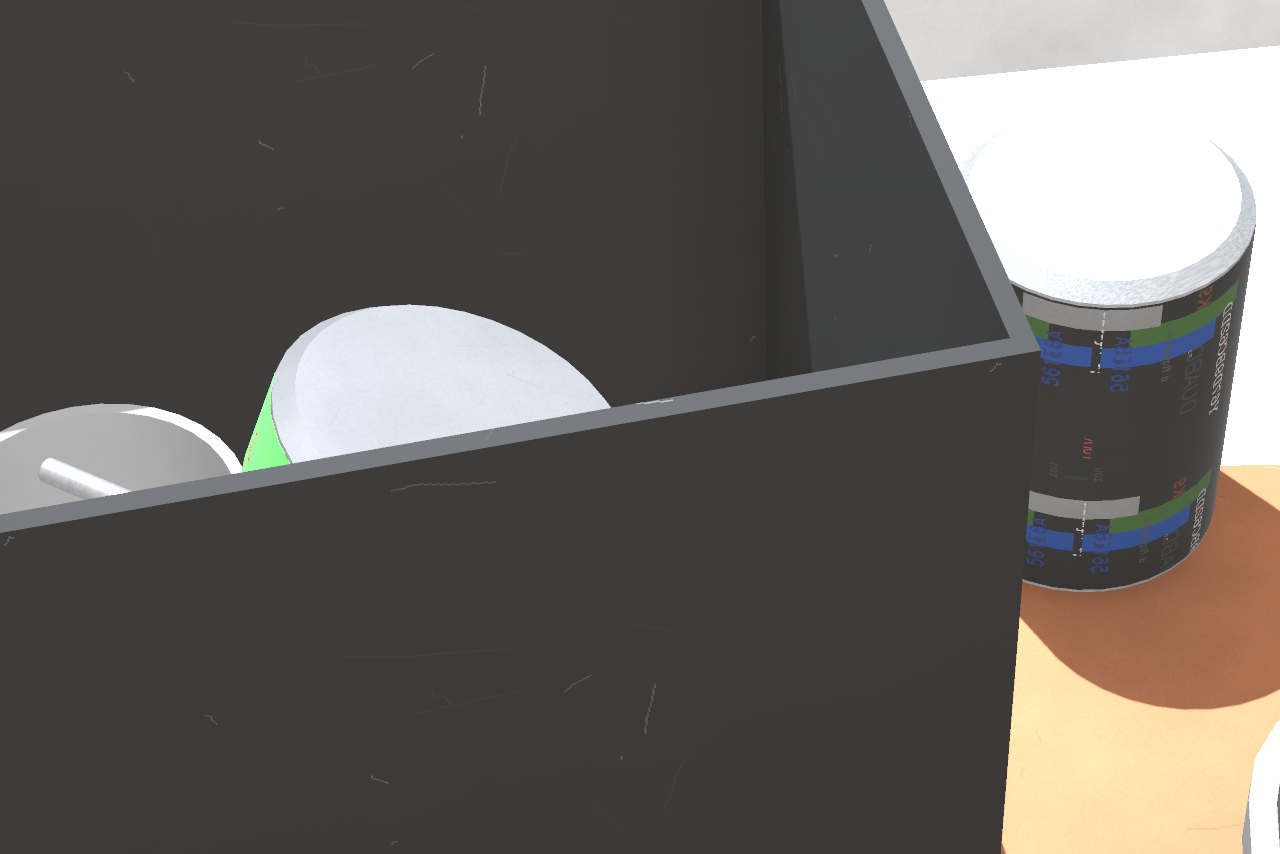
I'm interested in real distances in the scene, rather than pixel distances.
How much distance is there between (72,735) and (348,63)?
0.210 metres

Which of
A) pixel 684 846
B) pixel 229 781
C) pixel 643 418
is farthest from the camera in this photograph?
pixel 684 846

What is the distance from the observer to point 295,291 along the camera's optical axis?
714mm

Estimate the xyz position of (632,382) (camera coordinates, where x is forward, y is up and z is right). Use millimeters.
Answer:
(760, 12, -2)

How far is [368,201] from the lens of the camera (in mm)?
698

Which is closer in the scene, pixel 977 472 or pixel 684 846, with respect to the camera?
pixel 977 472

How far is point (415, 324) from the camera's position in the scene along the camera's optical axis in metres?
0.643

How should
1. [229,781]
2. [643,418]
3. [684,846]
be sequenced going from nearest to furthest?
[643,418]
[229,781]
[684,846]

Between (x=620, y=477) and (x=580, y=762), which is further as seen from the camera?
(x=580, y=762)

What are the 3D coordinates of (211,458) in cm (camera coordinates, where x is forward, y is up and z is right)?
(66.6, -0.7, -10.0)

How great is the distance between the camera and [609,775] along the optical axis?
557 millimetres

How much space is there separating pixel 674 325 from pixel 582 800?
214mm

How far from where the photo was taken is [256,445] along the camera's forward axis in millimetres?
620

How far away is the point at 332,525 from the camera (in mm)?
493

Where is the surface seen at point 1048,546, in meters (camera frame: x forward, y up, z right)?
(0.735, -0.031, 0.105)

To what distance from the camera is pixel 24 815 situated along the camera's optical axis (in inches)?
20.84

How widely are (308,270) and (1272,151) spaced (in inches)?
12.81

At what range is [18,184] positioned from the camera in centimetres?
67.3

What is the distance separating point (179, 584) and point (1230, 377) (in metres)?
0.322

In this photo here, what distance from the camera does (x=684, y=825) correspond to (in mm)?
573

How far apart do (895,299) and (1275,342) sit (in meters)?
0.260

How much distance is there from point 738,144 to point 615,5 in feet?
0.185

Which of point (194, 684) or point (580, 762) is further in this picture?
point (580, 762)
